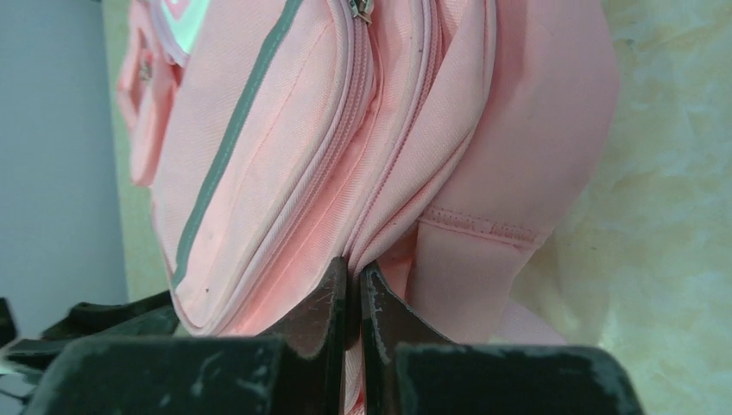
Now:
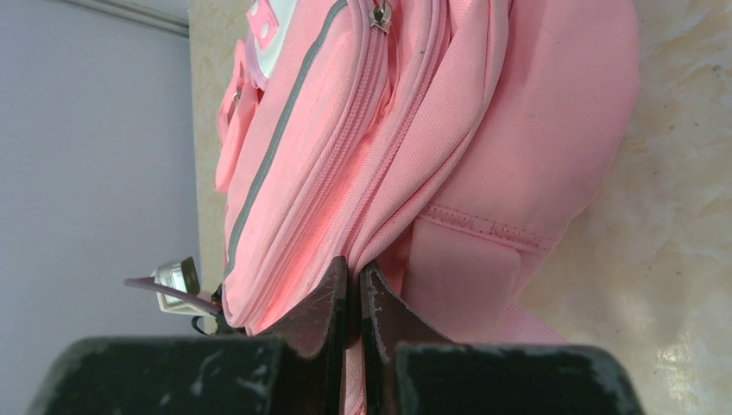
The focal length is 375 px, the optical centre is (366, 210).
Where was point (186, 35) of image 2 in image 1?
[97, 0]
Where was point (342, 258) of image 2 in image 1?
moved
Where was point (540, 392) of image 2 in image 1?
on the gripper
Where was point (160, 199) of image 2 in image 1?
[73, 184]
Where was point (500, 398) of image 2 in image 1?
on the gripper
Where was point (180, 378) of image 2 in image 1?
on the gripper
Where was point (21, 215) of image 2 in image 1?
out of view
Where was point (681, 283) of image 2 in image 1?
[596, 258]
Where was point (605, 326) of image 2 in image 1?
[527, 303]
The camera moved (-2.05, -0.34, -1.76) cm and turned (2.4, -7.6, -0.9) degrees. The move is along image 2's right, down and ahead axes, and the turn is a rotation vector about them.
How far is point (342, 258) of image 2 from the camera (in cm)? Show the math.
Match in image 1: it moved, so can't triangulate
Depth by eye ≈ 13.3 cm
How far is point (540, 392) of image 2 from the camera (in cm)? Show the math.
Match in image 1: it moves with the camera, so can't triangulate
Depth by eye ≈ 3.1 cm
